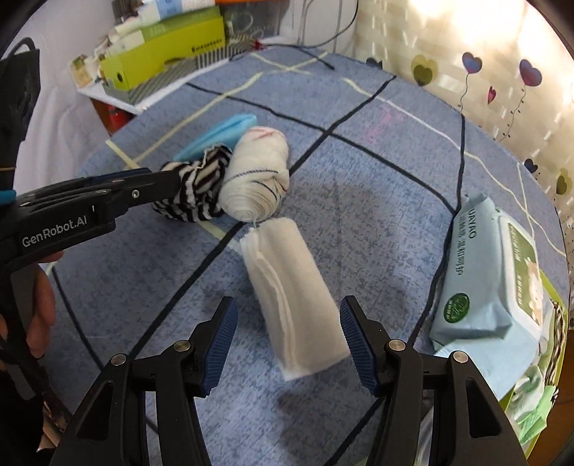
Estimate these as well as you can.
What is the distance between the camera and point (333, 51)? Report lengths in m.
It's about 0.399 m away.
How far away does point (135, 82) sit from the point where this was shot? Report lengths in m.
Approximately 0.300 m.
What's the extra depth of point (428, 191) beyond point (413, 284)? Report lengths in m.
My estimate is 0.044 m.
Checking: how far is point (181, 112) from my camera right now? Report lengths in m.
Point (181, 112) sits about 0.258 m away.
